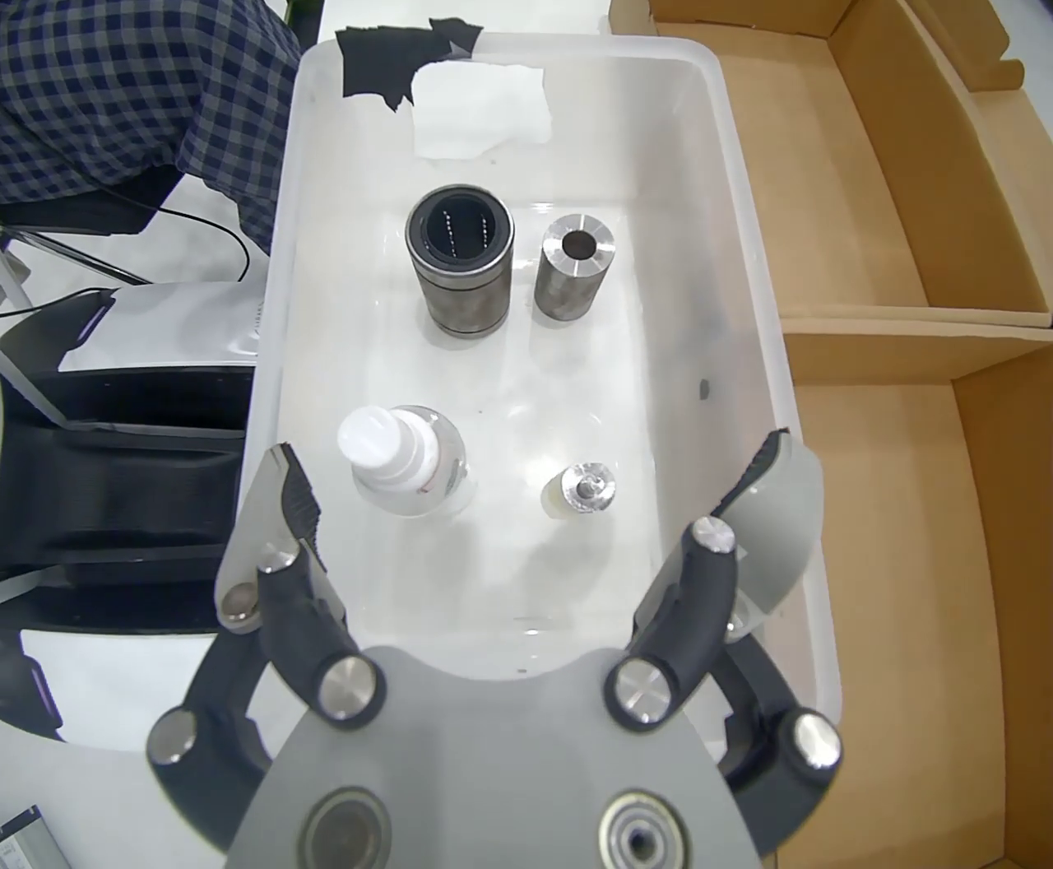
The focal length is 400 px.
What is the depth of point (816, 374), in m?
0.22
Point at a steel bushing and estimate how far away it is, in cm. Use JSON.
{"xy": [576, 267], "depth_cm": 20.2}
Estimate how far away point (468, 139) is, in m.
0.22
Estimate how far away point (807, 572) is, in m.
0.13
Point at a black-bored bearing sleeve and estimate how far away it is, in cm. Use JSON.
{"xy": [459, 262], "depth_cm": 18.0}
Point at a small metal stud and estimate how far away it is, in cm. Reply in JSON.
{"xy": [581, 489], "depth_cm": 18.1}
